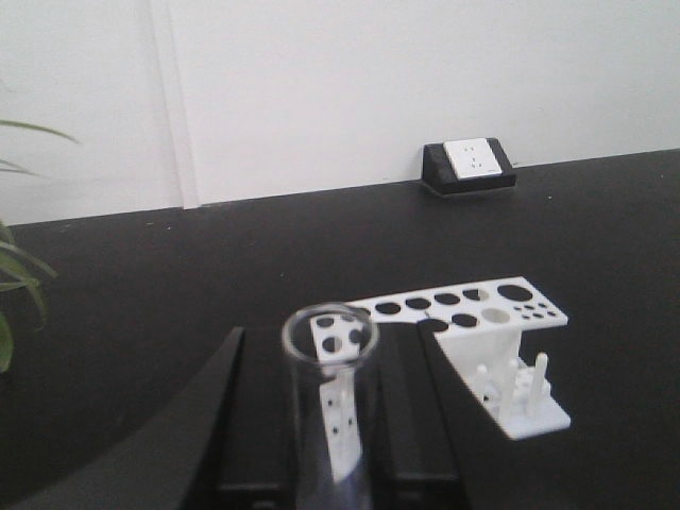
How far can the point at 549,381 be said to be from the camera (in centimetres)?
50.3

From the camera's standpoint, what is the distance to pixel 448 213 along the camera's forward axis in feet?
2.851

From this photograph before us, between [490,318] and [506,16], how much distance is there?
667 mm

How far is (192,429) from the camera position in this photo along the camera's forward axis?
0.075 meters

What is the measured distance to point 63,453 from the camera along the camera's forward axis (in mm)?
437

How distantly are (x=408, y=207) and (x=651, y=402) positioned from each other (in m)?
0.487

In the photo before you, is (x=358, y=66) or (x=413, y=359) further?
(x=358, y=66)

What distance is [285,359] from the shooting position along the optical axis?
9.7 cm

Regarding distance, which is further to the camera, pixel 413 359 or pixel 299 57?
pixel 299 57

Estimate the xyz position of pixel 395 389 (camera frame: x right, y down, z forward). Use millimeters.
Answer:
(11, 27, 92)

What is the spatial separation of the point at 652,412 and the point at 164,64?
0.763m

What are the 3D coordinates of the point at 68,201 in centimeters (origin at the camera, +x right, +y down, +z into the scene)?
(-42.9, -5.3, 85.4)

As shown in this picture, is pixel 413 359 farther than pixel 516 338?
No

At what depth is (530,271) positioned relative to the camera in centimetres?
69.6

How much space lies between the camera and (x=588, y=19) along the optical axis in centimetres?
96.3

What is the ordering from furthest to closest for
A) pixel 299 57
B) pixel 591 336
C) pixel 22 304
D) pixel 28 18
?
pixel 299 57, pixel 28 18, pixel 22 304, pixel 591 336

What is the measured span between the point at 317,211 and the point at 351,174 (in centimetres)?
13.2

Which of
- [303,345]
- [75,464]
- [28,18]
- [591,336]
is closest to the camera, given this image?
[303,345]

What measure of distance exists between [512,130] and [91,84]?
75.0 centimetres

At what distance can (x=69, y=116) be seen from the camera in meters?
0.801

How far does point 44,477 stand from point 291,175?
2.045ft

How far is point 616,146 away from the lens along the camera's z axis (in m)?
1.103

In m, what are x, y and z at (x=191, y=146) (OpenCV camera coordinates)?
(-0.233, -0.146, 0.870)
